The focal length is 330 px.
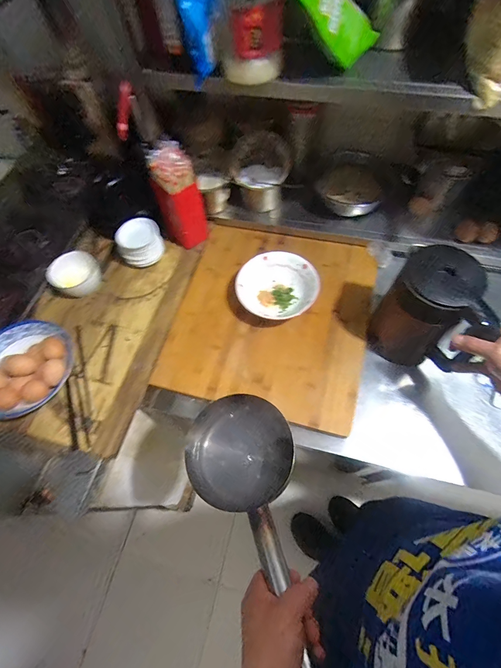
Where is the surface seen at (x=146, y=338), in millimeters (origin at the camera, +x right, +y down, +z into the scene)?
(-231, 10, 728)

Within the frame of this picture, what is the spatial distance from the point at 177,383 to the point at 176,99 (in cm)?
64.0

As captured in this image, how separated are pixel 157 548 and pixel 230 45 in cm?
147.5

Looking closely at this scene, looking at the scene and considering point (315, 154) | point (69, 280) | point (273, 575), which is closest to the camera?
point (273, 575)

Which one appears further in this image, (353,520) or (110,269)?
(353,520)

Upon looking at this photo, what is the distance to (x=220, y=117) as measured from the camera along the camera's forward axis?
2.558ft

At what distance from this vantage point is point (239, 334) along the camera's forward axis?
0.74 meters

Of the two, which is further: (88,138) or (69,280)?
(88,138)

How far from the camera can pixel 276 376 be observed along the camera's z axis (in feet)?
2.26

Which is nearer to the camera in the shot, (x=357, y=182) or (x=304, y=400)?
(x=304, y=400)

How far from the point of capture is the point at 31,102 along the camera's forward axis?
1.00m

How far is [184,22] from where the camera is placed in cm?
51.4

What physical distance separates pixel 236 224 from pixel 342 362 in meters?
0.46

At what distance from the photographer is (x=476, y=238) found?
84.5 centimetres

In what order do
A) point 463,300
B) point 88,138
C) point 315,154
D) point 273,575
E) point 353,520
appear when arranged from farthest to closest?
point 353,520 > point 88,138 > point 315,154 > point 463,300 > point 273,575

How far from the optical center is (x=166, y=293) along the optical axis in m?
0.77

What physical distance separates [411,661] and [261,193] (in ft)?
2.86

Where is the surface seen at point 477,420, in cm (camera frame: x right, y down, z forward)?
(46.2, 17.6, 66.6)

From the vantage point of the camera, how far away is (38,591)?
1295 millimetres

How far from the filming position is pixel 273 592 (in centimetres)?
38.1

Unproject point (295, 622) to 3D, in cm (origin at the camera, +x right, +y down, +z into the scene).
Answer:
(4.7, 30.6, 34.7)

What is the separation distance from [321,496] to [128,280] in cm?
105.7

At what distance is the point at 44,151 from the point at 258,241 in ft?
2.76
